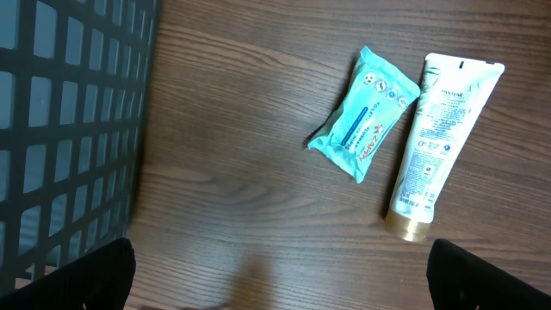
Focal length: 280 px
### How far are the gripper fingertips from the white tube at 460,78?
About 329 millimeters.

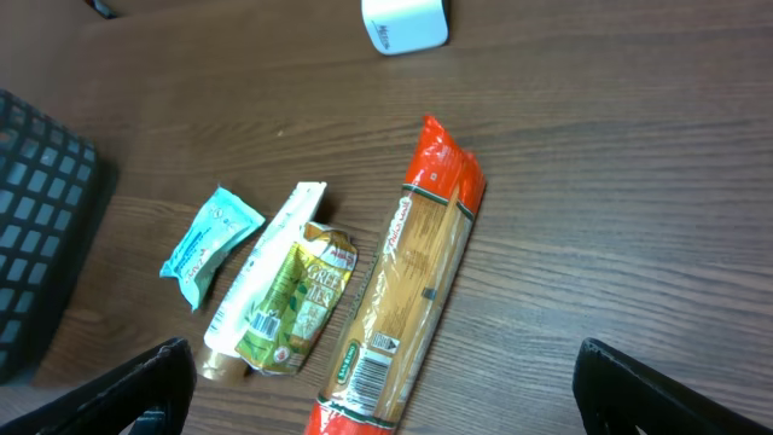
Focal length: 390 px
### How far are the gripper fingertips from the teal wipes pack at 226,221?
About 384 millimeters.

